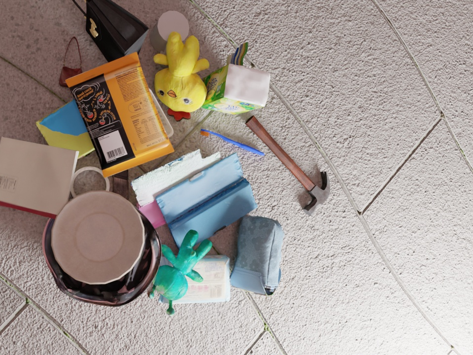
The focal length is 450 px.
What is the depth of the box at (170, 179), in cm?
106.9
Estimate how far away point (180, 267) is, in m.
0.989
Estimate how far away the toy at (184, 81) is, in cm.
104.9
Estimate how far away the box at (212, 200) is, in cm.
108.9
